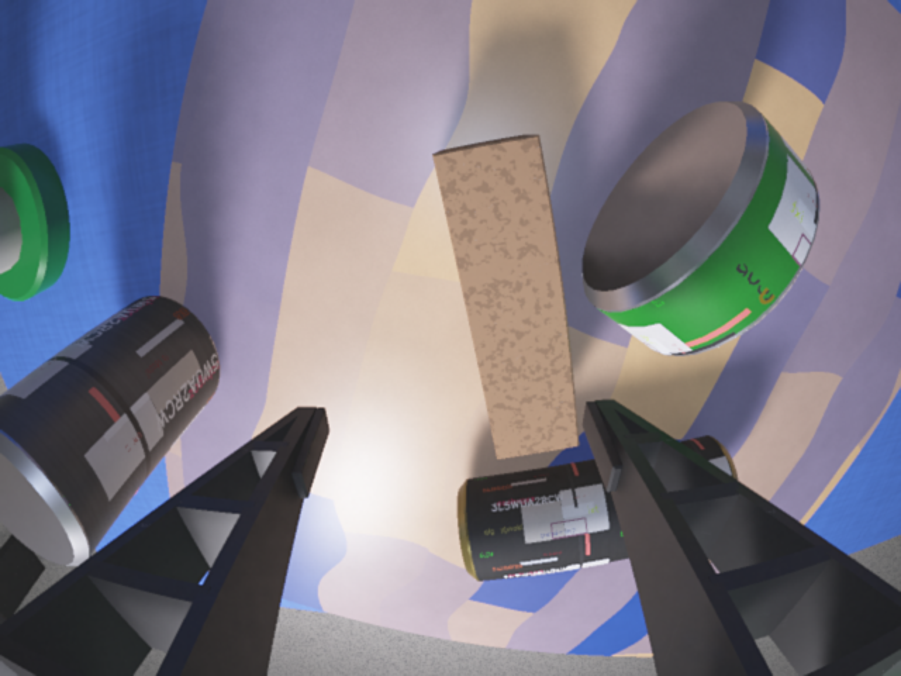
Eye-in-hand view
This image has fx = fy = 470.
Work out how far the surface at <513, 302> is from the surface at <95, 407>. About 151 mm
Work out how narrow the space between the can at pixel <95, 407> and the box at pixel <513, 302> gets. About 125 mm
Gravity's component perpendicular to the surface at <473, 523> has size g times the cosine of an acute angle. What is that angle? About 55 degrees
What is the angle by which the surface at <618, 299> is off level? About 67 degrees
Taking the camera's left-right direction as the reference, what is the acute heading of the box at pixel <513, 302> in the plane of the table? About 78 degrees
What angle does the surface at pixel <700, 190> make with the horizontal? About 90 degrees
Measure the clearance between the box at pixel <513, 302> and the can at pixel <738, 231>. About 8 mm
